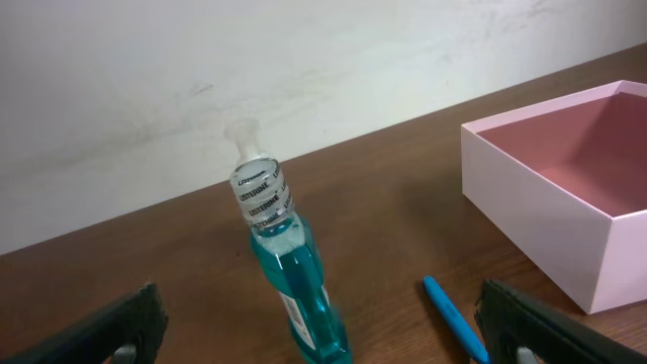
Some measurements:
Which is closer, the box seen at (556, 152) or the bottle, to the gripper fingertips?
the bottle
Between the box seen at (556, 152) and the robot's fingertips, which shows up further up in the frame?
the box seen at (556, 152)
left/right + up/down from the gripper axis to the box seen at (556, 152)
right: 11.0 inches / down: 2.7 inches
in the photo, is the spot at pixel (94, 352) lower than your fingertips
yes
